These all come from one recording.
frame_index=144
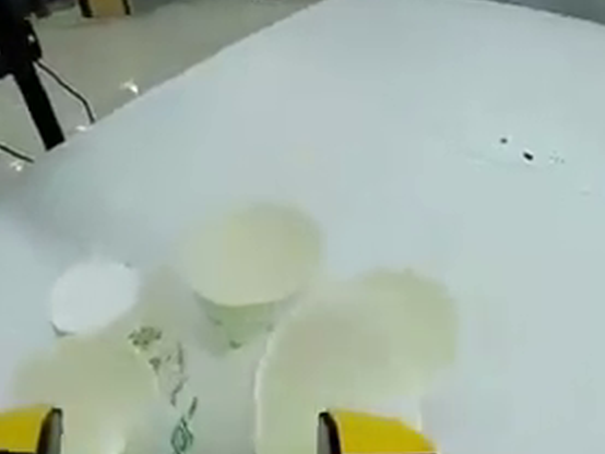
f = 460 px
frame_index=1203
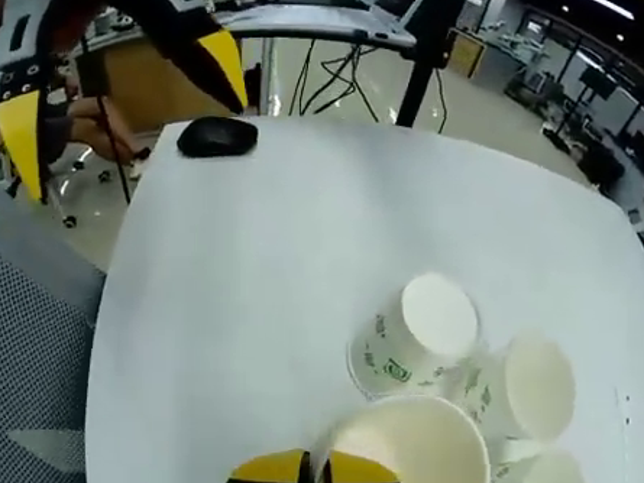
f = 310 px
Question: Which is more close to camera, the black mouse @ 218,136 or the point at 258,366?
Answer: the point at 258,366

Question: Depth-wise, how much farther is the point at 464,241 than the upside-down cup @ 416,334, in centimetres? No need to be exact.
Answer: ~18 centimetres

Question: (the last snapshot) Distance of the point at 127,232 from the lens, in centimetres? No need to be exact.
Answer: ~26 centimetres

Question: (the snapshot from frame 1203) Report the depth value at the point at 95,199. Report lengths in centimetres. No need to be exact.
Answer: ~128 centimetres

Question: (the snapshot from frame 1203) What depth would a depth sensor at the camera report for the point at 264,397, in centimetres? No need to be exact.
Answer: ~19 centimetres

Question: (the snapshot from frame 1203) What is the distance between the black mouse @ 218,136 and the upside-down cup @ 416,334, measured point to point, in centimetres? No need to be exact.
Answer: ~31 centimetres

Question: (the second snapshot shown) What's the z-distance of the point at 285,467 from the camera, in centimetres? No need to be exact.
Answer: ~8 centimetres

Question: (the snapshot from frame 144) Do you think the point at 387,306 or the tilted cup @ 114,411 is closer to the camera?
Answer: the tilted cup @ 114,411

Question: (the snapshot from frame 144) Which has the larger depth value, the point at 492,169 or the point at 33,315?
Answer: the point at 492,169

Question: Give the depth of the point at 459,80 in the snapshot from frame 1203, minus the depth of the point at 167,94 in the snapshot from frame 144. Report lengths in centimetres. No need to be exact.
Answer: 279 centimetres

